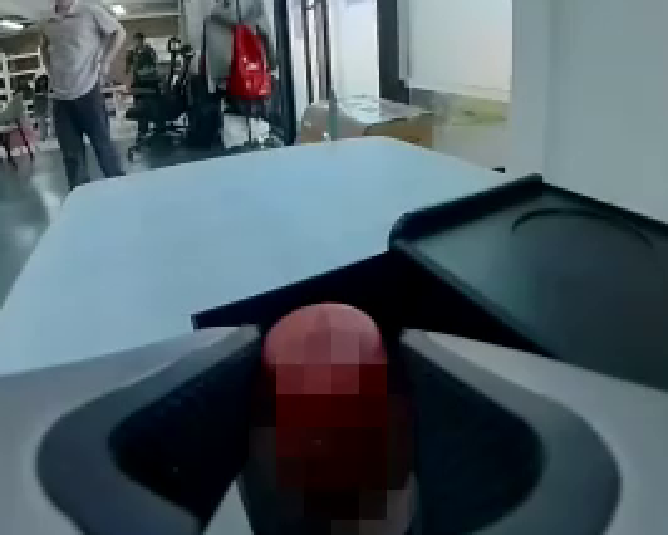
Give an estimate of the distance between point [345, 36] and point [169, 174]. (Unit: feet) 5.6
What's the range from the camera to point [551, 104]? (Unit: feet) 2.0
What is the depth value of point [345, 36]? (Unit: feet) 6.0
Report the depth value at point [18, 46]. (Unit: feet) 12.2
